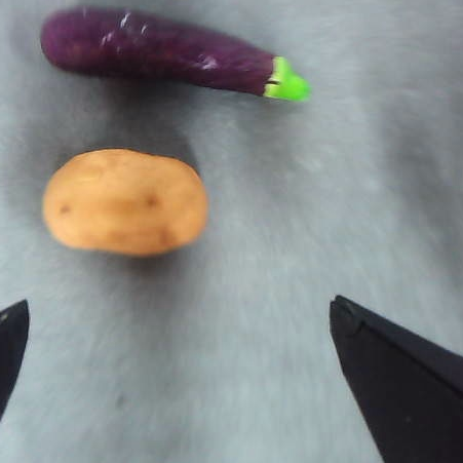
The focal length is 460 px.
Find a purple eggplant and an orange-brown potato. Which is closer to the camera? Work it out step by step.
Purple eggplant: pixel (163, 53), depth ≈ 29.2 cm
Orange-brown potato: pixel (126, 201), depth ≈ 25.4 cm
Depths: 25.4 < 29.2
Closer to the camera: orange-brown potato
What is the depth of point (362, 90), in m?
0.33
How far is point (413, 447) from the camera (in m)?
0.10
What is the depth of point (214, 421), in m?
0.29
